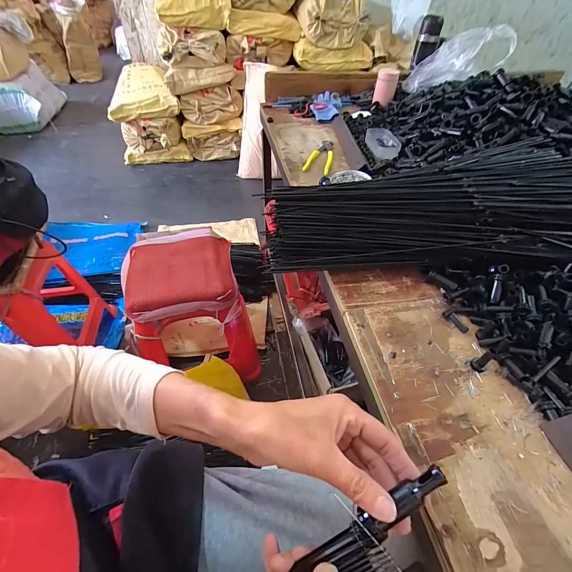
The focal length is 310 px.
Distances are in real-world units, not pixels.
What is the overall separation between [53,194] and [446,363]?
2.14 meters

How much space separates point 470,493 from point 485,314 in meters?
0.23

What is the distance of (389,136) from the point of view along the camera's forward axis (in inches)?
30.60

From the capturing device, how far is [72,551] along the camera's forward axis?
20.3 cm

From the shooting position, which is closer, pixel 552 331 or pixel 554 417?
pixel 554 417

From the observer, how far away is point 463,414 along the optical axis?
35.3 cm

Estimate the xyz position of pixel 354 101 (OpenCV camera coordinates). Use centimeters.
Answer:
(23.0, -61.6, 102.8)

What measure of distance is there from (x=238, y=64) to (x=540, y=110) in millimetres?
1722

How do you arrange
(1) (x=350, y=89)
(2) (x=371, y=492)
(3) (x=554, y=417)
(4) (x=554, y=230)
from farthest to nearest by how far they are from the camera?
1. (1) (x=350, y=89)
2. (4) (x=554, y=230)
3. (3) (x=554, y=417)
4. (2) (x=371, y=492)

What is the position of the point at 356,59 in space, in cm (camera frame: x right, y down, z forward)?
(40.2, -128.3, 174.1)

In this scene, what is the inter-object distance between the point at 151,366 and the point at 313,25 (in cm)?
201.0

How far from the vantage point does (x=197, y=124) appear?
204.9cm

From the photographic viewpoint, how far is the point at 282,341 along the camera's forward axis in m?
1.27

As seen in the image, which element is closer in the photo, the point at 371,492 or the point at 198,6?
the point at 371,492

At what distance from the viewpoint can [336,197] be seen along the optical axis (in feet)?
1.58

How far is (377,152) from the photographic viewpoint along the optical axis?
738mm

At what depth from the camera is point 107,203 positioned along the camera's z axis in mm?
1801

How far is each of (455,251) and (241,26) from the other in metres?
1.99

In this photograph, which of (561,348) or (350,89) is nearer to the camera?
(561,348)

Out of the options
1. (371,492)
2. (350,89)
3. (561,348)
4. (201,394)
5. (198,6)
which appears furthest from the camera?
(198,6)

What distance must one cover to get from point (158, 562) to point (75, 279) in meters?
1.08

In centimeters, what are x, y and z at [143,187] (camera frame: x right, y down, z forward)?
(-88.2, -61.4, 190.8)

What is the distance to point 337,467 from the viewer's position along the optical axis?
0.22m
